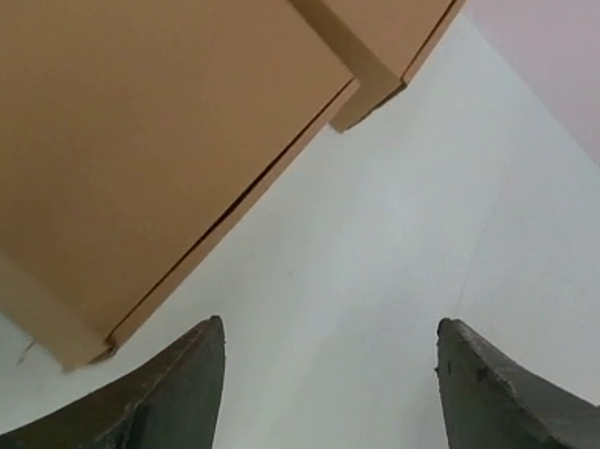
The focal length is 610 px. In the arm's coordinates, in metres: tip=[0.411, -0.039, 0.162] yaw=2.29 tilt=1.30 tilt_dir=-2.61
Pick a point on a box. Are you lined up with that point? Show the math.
Box: pixel (76, 81)
Going straight down, the gripper lands at: (142, 405)
Offset right in the image ≈ -0.057 m
Offset up in the image ≈ 0.108 m
Image right, in the arm's axes = (cos(yaw), sin(yaw)) = (cos(2.29), sin(2.29)) = (-0.659, 0.752)
Image up, in the arm's axes = (-sin(yaw), cos(yaw)) = (-0.752, -0.659)
Move = offset right × image right + offset up × image up = -0.057 × (-0.659, 0.752) + 0.108 × (-0.752, -0.659) = (-0.044, -0.114) m
New position = tip + move = (0.411, -0.039) + (-0.044, -0.114) = (0.367, -0.153) m
Distance to move = √((-0.044)² + (-0.114)²) = 0.122 m
Lined up (within 0.02 m)? 0.122 ≥ 0.02, so no
